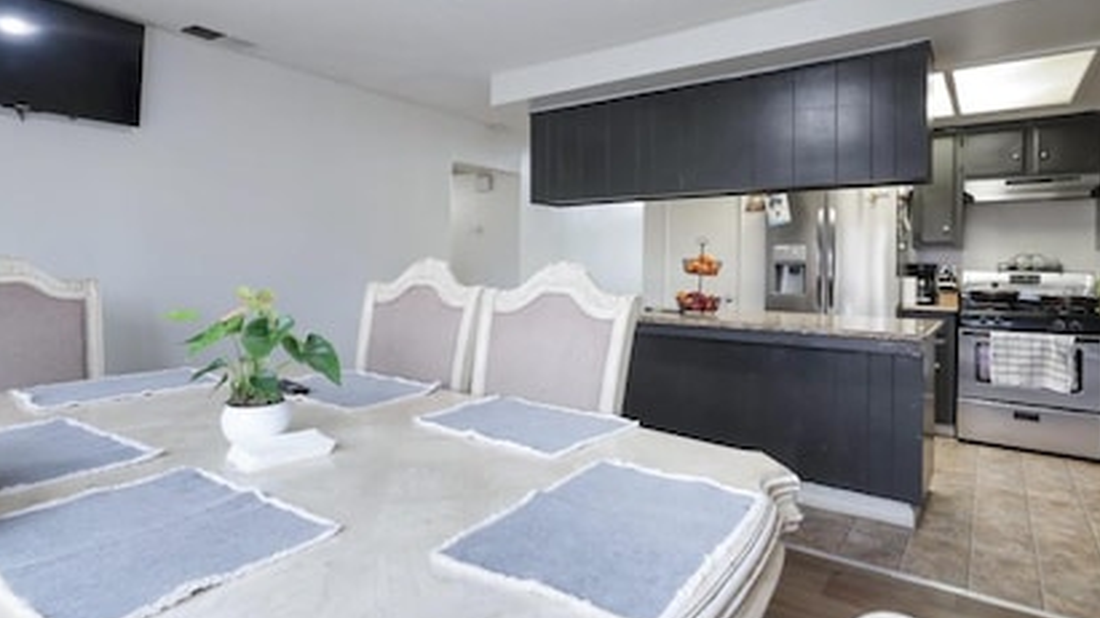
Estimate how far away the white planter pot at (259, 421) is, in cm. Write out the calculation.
Endpoints: (219, 425), (290, 421)
Actual span ≈ 13.7 cm
Span in pixels = sqrt((290 - 219)^2 + (425 - 421)^2) = 71 px
Focal length ≈ 610 px
Distance from the camera = focal length * actual span / span in pixels = 610 * 13.7 / 71 = 117.7 cm
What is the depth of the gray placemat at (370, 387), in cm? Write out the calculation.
Endpoints: (304, 385), (437, 385)
Actual span ≈ 39.0 cm
Span in pixels = 437 - 304 = 133 px
Distance from the camera = focal length * actual span / span in pixels = 610 * 39.0 / 133 = 178.9 cm
